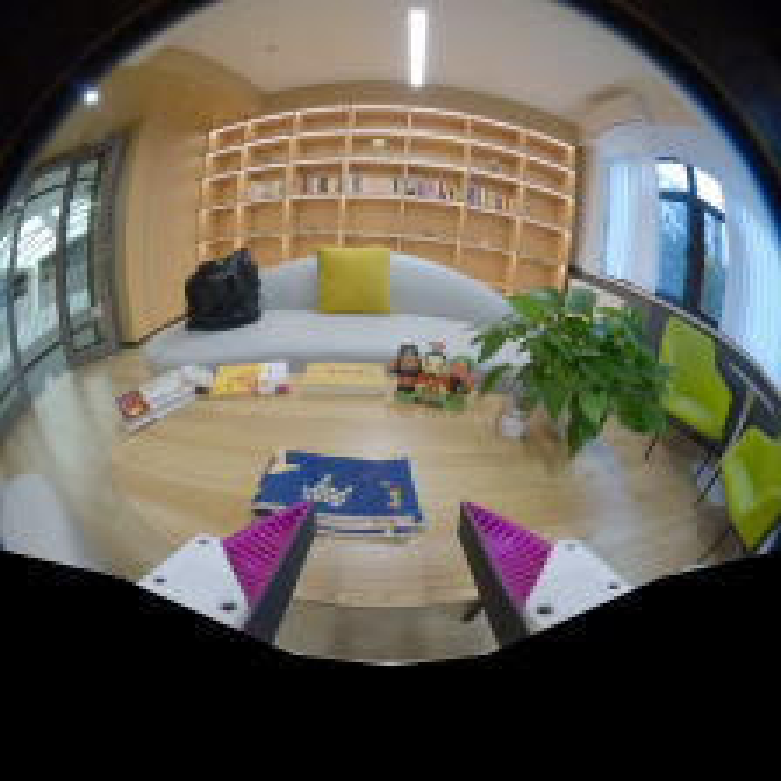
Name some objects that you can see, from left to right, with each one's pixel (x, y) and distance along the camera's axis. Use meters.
- red and white book: [169, 392]; 0.593 m
- black bag: [221, 294]; 1.127 m
- yellow book: [263, 378]; 0.731 m
- yellow book: [319, 378]; 0.740 m
- blue book: [346, 493]; 0.455 m
- yellow pillow: [350, 280]; 1.493 m
- colorful figurine: [406, 364]; 0.711 m
- gray sofa: [434, 301]; 1.653 m
- colorful figurine: [434, 364]; 0.698 m
- colorful figurine: [458, 381]; 0.702 m
- wooden bookshelf: [489, 200]; 2.525 m
- green potted plant: [587, 360]; 0.455 m

